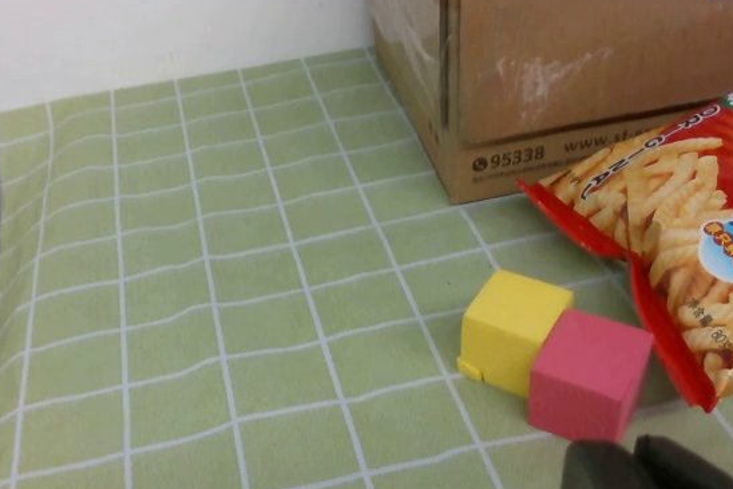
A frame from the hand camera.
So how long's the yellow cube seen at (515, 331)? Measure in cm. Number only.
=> 5
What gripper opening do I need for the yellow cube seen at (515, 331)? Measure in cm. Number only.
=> 3
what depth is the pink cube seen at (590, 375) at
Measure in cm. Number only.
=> 31
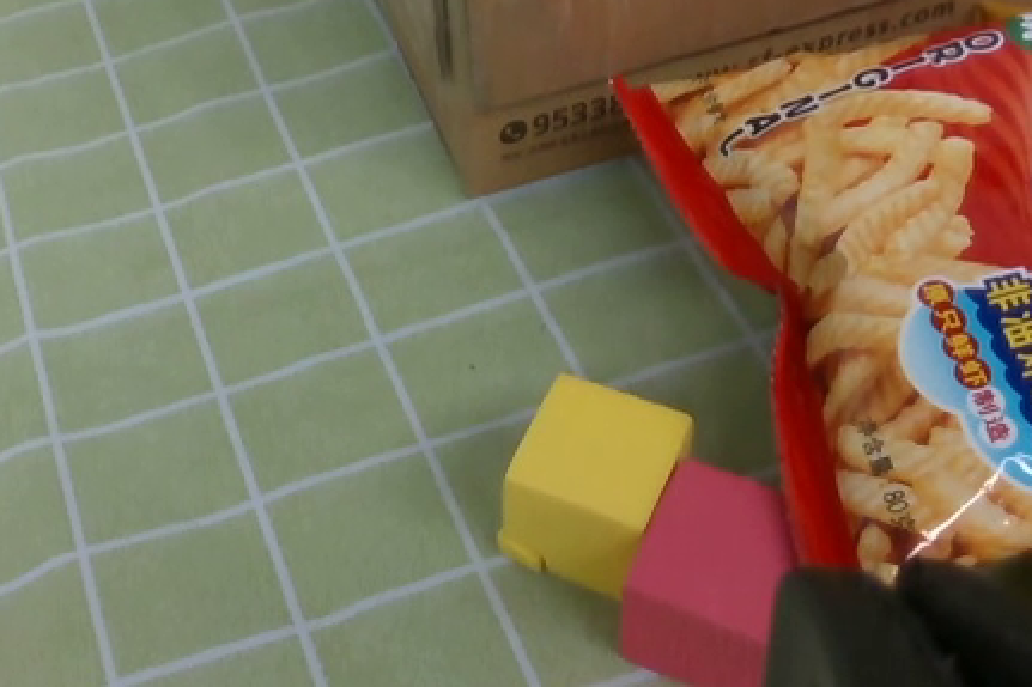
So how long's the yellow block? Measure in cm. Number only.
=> 5
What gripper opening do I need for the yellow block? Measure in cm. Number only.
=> 3
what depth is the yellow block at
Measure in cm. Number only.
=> 34
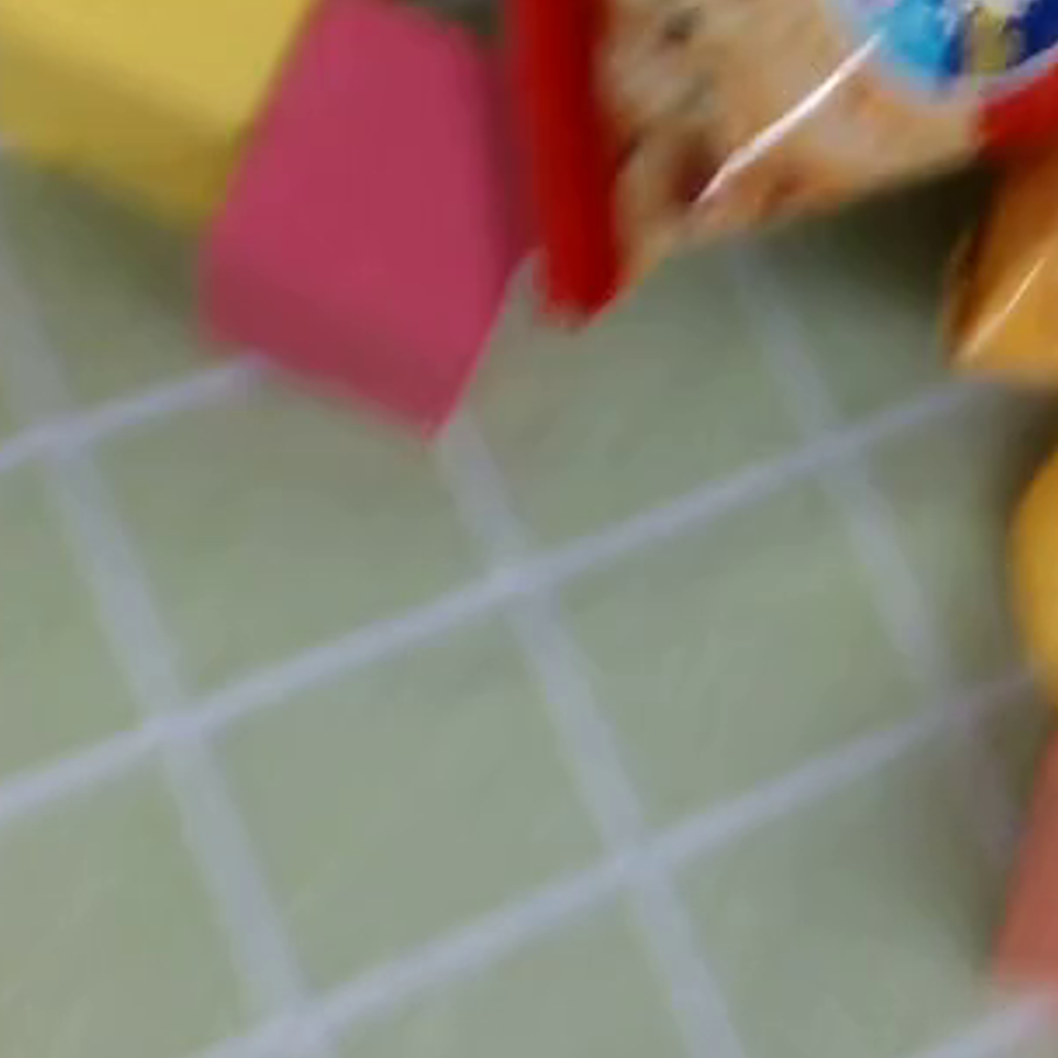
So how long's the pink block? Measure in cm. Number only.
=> 5
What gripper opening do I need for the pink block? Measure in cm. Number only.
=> 3
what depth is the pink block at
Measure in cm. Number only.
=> 26
